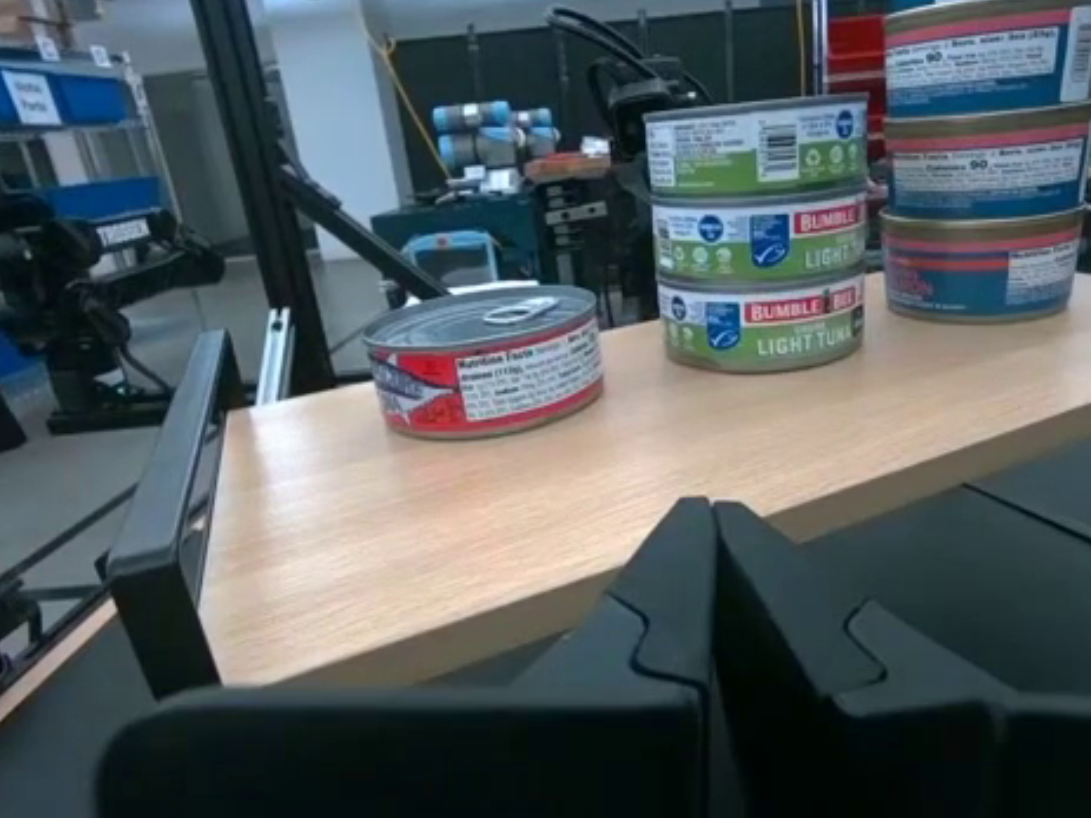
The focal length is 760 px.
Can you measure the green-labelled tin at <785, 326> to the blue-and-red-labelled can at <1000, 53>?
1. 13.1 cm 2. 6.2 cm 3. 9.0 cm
1.
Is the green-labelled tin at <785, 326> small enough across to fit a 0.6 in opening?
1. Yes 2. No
2.
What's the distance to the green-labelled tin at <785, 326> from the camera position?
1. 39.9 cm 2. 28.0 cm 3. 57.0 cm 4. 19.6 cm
2.
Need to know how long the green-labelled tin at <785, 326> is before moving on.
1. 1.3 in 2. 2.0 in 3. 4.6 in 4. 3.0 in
4.
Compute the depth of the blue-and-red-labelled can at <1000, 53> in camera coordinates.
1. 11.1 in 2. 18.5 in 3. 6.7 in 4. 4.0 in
1.
